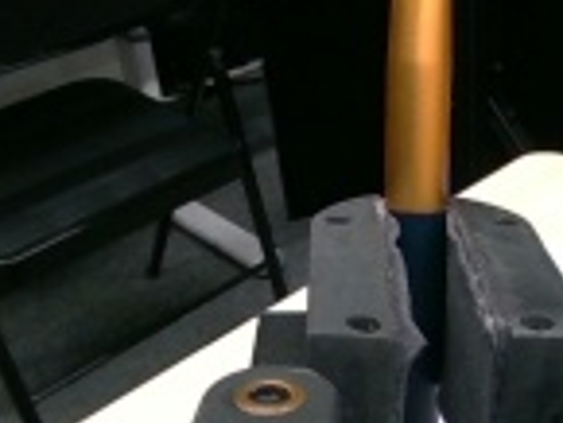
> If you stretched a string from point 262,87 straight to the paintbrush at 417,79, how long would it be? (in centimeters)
218.6
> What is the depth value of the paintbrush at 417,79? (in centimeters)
9.9
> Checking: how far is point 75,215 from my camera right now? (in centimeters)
103.9
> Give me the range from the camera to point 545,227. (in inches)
20.4
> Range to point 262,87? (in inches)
89.1
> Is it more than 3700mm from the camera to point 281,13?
no
